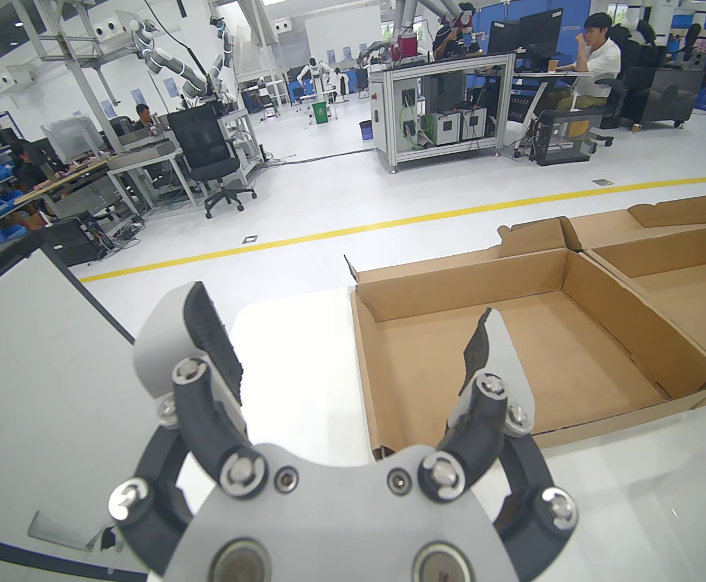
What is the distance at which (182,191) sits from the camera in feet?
11.88

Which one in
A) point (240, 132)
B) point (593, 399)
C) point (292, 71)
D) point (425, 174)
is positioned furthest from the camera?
point (292, 71)

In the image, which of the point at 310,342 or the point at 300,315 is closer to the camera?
the point at 310,342

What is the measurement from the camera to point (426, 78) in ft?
9.25

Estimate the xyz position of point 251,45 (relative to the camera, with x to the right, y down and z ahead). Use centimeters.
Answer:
(-201.0, -486.3, 496.8)

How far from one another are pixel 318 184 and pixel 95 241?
2453mm

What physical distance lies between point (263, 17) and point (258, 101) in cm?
149.2

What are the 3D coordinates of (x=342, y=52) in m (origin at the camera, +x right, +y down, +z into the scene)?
(-0.202, -4.655, 5.021)

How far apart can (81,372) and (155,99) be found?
5414mm

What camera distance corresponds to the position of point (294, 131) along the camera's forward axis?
5.30m

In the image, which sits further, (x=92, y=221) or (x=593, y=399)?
(x=92, y=221)

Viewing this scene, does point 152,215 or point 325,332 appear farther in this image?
point 152,215

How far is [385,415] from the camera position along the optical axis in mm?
251

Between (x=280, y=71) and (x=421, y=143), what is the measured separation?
15.401ft

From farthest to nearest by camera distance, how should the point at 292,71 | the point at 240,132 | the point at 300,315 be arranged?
the point at 292,71
the point at 240,132
the point at 300,315

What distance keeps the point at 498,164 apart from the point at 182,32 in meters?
4.81

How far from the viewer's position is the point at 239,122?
383.7 centimetres

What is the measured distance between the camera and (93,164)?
9.451 feet

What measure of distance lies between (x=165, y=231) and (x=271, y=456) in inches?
135.93

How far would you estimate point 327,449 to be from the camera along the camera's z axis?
11.31 inches

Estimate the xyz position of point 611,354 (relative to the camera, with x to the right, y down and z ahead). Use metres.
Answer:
(0.307, 0.075, 0.306)

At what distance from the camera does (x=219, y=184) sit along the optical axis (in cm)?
302.0

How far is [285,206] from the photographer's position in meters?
2.75
